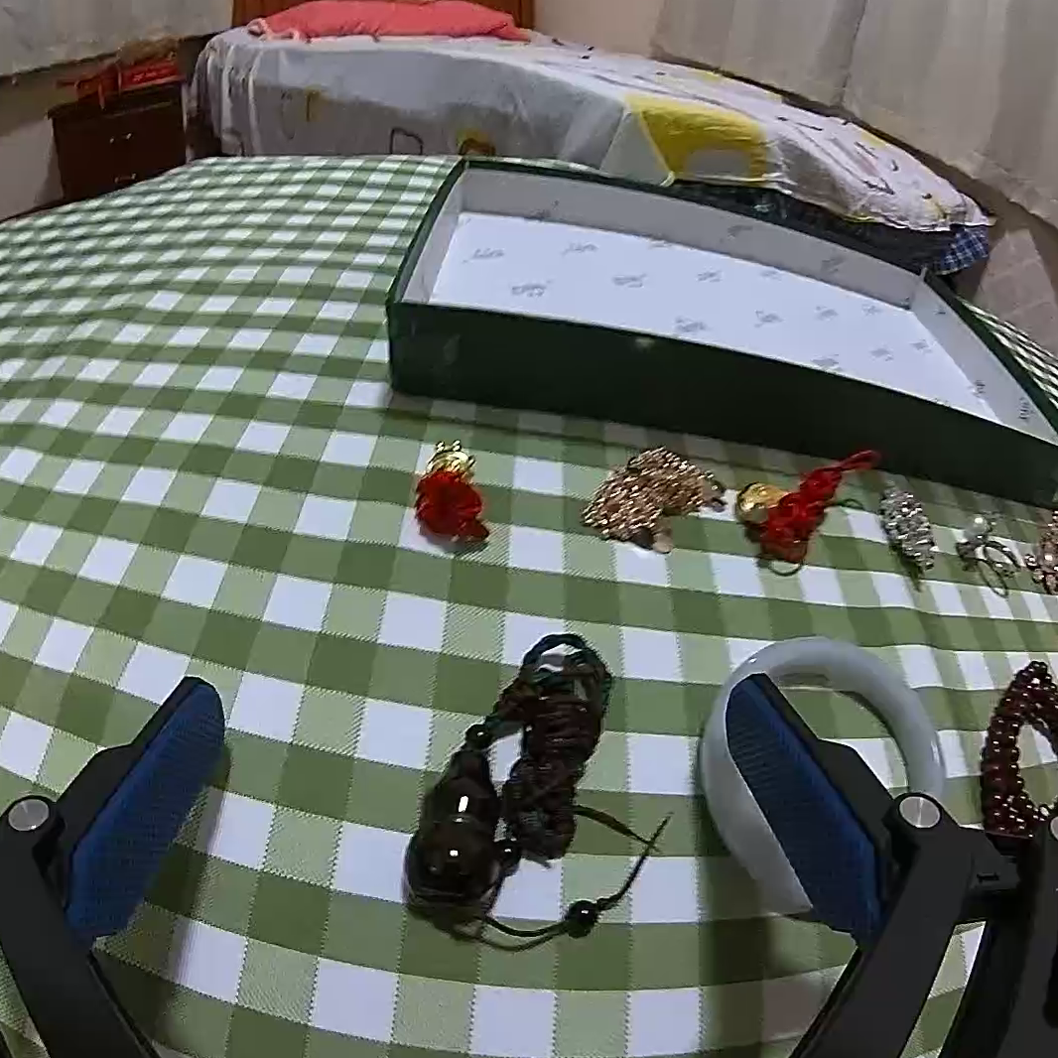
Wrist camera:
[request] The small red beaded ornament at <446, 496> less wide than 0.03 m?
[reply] yes
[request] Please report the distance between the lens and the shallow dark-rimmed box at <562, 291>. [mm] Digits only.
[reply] 276
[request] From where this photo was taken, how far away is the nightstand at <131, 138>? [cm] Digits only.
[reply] 149.8
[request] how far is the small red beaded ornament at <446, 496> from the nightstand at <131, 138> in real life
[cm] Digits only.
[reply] 214.1
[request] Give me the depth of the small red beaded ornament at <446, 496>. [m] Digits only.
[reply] 0.159
